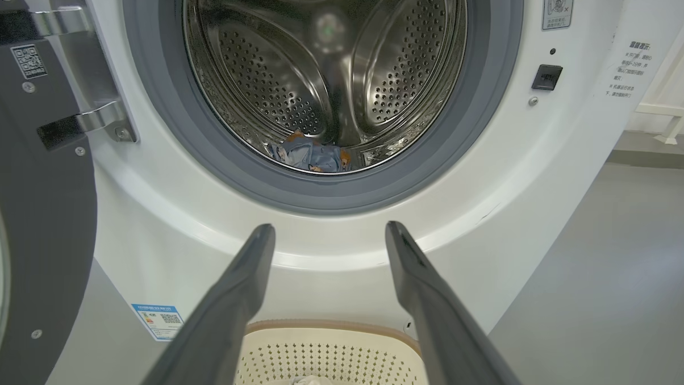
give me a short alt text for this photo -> a gripper in front of an open washing machine with a little fabric inside and a cream basket below.
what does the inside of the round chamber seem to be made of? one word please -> metal
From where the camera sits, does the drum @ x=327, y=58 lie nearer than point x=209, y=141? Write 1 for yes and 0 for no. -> 0
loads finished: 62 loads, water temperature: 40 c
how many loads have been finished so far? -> 62 loads have been finished.
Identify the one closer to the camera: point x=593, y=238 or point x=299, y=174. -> Point x=299, y=174
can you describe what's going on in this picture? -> a white front-loading washing machine stands with its door open, and a small bit of blue and orange fabric is lying at the bottom inside. two dark gripper fingers point toward it from the lower edge of the view. a cream basket with small holes sits below the opening, and there's a plain grey floor off to the right.
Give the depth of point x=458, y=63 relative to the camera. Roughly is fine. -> 27 centimeters
